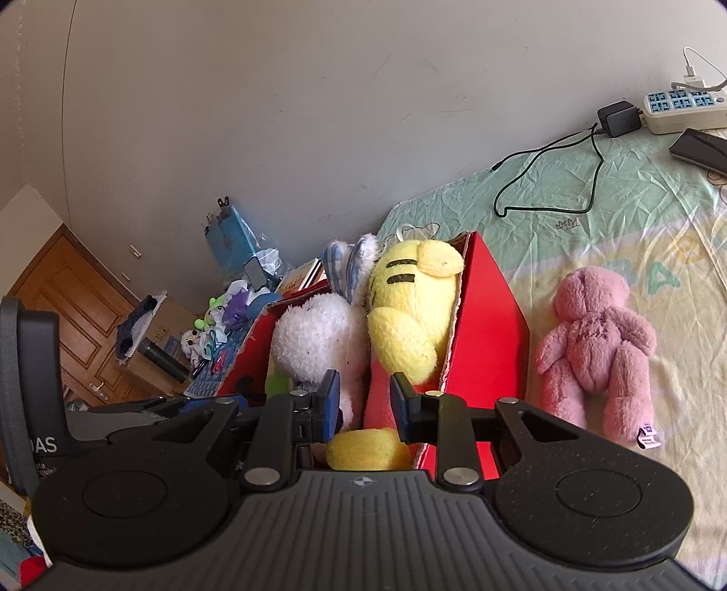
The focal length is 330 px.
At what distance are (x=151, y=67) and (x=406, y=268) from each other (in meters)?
0.953

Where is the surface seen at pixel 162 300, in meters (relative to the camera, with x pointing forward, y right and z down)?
(1.187, -0.807, 0.024)

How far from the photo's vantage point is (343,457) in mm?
161

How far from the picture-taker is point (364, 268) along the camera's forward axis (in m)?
0.230

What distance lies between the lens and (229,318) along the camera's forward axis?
0.964m

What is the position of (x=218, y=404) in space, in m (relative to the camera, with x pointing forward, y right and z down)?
(0.084, -0.040, 0.030)

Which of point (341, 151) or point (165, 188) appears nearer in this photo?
point (341, 151)

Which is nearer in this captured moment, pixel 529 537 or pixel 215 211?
pixel 529 537

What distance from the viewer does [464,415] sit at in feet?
0.266

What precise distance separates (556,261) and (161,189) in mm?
1224

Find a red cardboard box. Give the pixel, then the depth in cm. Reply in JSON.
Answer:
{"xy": [487, 327], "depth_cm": 21.9}

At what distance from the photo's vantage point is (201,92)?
664 mm

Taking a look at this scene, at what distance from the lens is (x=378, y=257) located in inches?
9.16

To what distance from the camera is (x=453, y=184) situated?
63.3 cm

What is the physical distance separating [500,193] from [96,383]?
2.721m

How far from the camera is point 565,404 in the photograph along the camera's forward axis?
0.196 meters

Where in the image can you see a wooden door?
(67, 313)

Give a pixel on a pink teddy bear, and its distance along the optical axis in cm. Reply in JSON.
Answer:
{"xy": [595, 345], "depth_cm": 19.7}

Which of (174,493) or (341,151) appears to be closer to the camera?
(174,493)

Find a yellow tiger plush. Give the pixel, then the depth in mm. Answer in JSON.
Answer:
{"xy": [408, 313], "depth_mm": 189}

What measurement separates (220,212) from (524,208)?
870mm

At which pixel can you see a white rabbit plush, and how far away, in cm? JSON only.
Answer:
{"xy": [313, 340], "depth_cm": 21.8}
